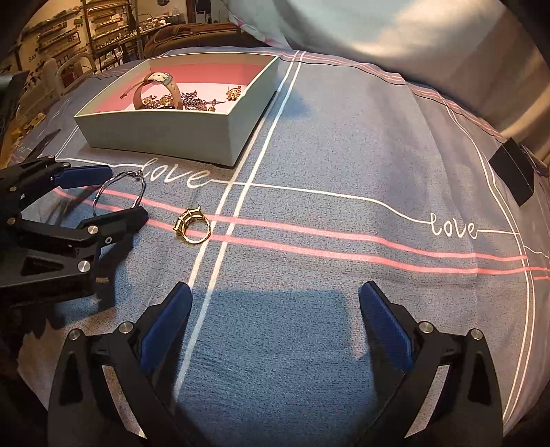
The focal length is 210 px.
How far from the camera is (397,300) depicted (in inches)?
4.35

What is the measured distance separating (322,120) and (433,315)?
20.4cm

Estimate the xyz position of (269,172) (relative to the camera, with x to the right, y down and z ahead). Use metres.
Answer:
(-0.004, -0.039, 0.161)

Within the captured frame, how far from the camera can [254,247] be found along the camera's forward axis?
0.423 feet

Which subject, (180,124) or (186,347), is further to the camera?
(180,124)

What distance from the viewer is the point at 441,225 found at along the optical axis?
14.2 centimetres

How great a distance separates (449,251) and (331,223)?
4.24 inches

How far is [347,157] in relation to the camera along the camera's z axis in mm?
172

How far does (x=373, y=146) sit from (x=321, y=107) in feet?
0.259

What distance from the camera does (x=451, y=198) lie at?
0.157m

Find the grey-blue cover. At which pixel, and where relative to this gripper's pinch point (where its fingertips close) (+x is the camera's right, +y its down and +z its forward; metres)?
(343, 154), offset (0.060, -0.096, 0.044)

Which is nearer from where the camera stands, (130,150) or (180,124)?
(180,124)

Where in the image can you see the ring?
(193, 225)

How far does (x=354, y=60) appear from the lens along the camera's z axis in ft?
1.064

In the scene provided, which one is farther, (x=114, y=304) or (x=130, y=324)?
(x=114, y=304)

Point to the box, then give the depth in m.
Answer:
(165,136), 0.143 m

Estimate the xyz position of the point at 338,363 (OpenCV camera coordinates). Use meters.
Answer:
(0.034, 0.075, 0.090)

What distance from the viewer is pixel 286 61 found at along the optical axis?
0.931ft

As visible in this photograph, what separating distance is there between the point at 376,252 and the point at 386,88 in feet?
0.940

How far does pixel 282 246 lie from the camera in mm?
129

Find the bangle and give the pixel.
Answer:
[118, 192]
